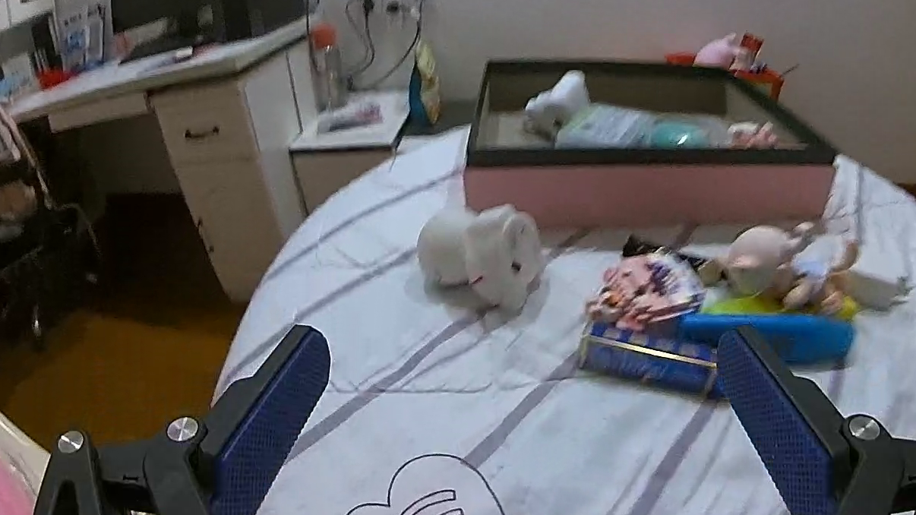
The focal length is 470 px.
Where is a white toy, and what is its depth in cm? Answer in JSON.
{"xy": [490, 250], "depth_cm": 23.7}
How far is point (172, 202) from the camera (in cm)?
173.9
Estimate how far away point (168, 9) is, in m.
1.118
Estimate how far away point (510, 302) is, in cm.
24.5
